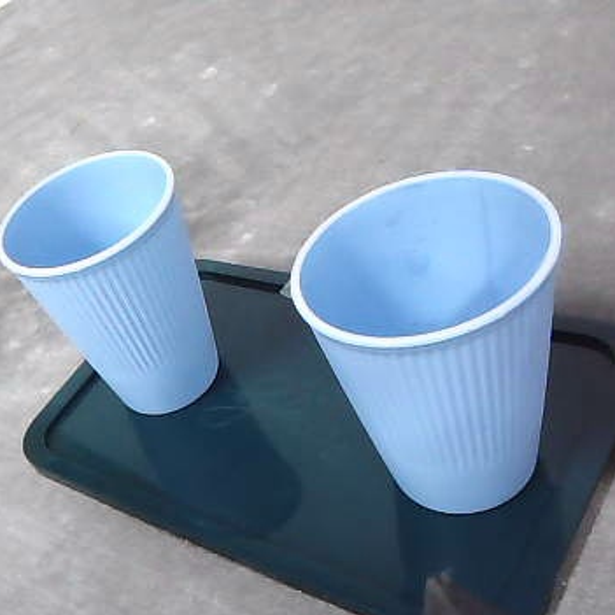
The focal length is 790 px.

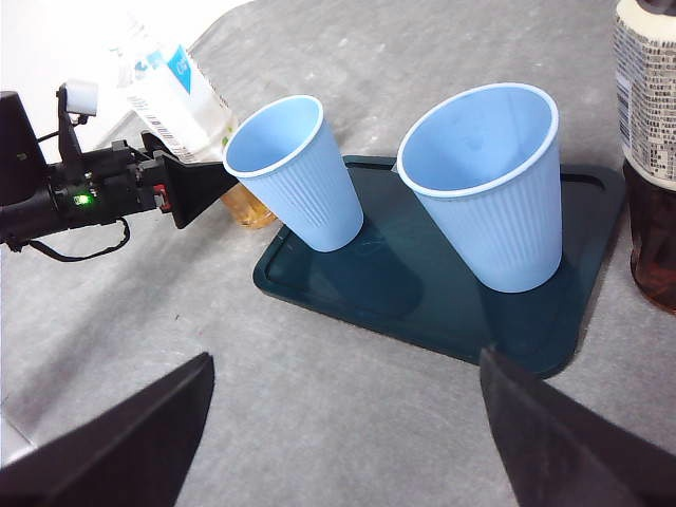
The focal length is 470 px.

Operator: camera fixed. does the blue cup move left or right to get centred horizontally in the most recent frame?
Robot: Left.
